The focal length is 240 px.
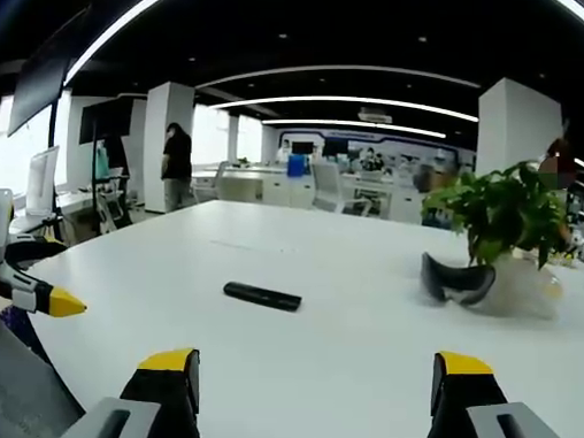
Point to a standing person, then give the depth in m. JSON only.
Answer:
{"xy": [177, 162], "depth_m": 2.847}

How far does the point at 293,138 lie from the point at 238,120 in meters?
1.35

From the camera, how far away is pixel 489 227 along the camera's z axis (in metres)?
0.36

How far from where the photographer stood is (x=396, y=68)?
114.06 inches

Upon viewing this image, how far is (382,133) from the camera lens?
4.67m

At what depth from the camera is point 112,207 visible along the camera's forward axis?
1.92 m

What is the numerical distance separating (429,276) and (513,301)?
211 mm

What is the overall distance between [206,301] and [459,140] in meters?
5.60

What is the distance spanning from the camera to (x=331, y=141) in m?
4.87

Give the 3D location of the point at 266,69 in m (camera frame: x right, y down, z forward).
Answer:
(-0.476, -2.492, 3.472)

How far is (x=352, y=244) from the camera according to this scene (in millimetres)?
733

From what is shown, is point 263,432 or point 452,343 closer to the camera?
point 263,432

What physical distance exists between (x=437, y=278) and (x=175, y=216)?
101.2cm

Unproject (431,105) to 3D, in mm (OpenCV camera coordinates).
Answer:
(2539, -2203, 3629)

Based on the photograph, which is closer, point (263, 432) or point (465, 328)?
point (263, 432)

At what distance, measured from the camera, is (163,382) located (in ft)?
0.23

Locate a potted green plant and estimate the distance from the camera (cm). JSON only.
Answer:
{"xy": [509, 217], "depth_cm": 32.4}

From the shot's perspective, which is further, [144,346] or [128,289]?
[128,289]

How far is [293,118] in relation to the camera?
5096 millimetres
